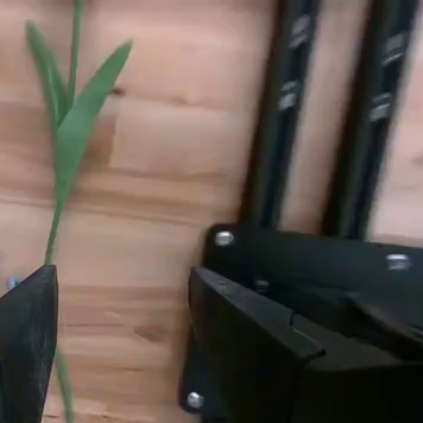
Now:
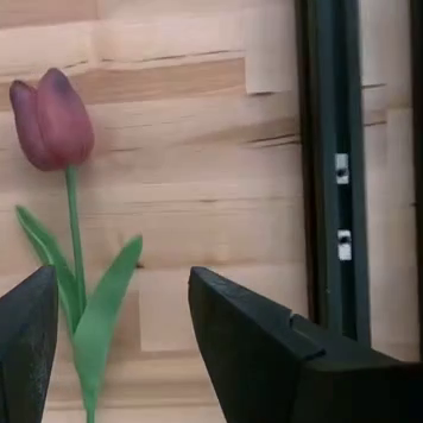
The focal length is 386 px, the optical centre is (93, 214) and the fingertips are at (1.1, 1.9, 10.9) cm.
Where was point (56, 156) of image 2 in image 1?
out of view
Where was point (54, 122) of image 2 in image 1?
out of view
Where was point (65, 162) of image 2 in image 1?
out of view
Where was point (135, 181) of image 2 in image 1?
[132, 16]
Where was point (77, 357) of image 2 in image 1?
[58, 152]
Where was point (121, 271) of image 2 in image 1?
[107, 77]
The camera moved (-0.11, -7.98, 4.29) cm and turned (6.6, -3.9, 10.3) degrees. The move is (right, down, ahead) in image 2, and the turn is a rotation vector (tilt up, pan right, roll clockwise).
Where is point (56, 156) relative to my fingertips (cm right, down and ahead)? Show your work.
In image 1: out of view, so can't triangulate
Depth ≈ 18.0 cm
Right of the camera = (x − centre x) × depth ÷ focal length = (56 − 93) × 18.0 ÷ 386 = -1.7 cm
Down from the camera = (y − centre y) × depth ÷ focal length = (156 − 214) × 18.0 ÷ 386 = -2.7 cm
From the fingertips = (right, down, depth) − fingertips = (-1.7, -2.7, 18.0) − (1.1, 1.9, 10.9) = (-2.8, -4.6, 7.1) cm
Between the fingers? no
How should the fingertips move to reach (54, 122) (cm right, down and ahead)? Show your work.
In image 1: out of view, so can't triangulate
Depth ≈ 17.4 cm
Right of the camera = (x − centre x) × depth ÷ focal length = (54 − 93) × 17.4 ÷ 386 = -1.8 cm
Down from the camera = (y − centre y) × depth ÷ focal length = (122 − 214) × 17.4 ÷ 386 = -4.1 cm
From the fingertips = (right, down, depth) − fingertips = (-1.8, -4.1, 17.4) − (1.1, 1.9, 10.9) = (-2.9, -6.0, 6.5) cm
Between the fingers? no
